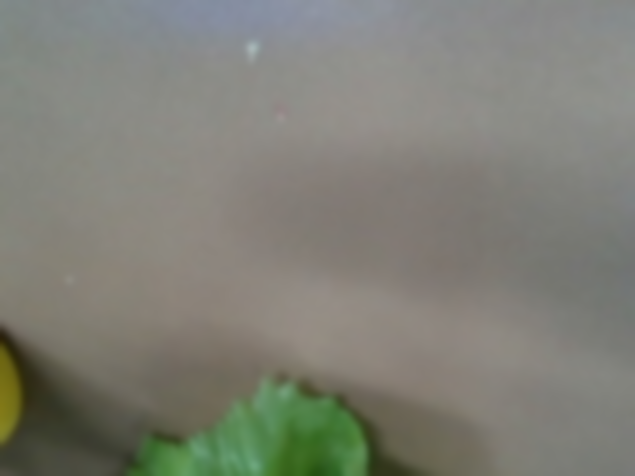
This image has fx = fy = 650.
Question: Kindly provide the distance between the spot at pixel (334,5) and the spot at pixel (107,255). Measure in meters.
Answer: 0.079

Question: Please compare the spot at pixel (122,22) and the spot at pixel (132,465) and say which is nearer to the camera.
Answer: spot at pixel (122,22)

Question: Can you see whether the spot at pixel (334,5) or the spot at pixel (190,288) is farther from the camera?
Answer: spot at pixel (190,288)

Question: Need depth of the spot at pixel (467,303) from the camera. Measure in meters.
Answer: 0.148

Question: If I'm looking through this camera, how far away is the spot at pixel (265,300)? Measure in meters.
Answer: 0.155

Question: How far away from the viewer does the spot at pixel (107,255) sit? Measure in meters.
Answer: 0.159

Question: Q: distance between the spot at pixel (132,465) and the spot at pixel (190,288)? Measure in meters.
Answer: 0.056

